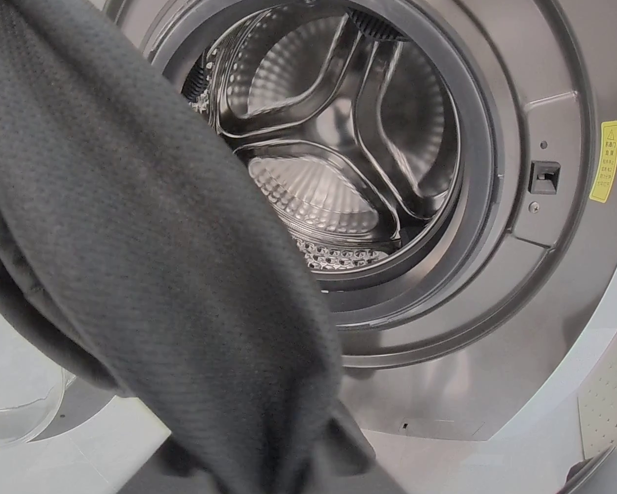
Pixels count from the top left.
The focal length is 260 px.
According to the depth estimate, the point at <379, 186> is 18.4 inches from the camera.
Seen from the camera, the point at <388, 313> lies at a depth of 9.5 inches.
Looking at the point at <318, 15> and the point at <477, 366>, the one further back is the point at <318, 15>.
